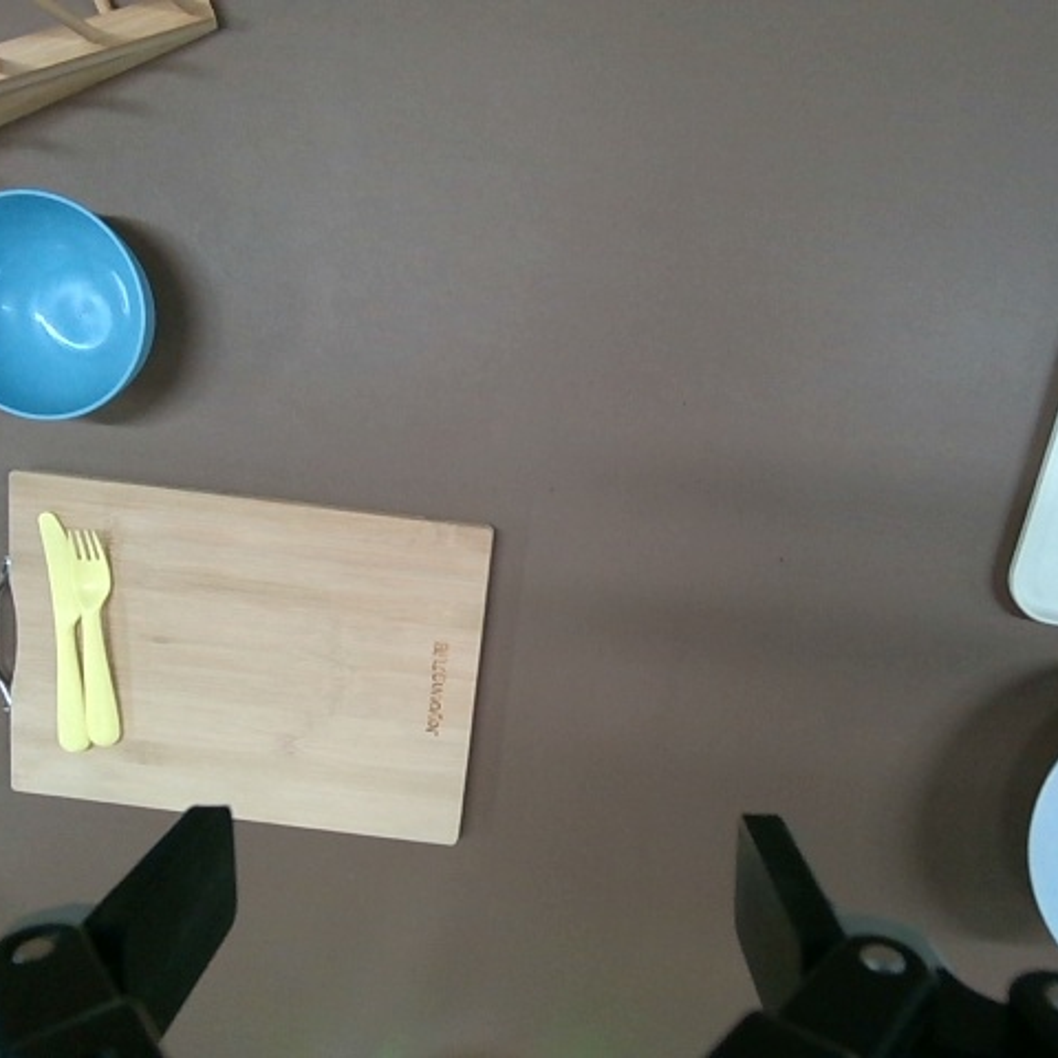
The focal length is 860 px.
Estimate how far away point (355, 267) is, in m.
0.557
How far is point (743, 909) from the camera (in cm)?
14.4
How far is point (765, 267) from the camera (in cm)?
55.7
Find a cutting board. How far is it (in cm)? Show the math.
Location: (296, 640)
Opposite edges: (16, 631), (475, 686)
Size in the image = sqrt((475 - 16)^2 + (686 - 631)^2) = 462 px
Actual size: about 32.5 cm
Distance from the camera = focal length * actual size / size in the image = 860 * 32.5 / 462 = 60.5 cm
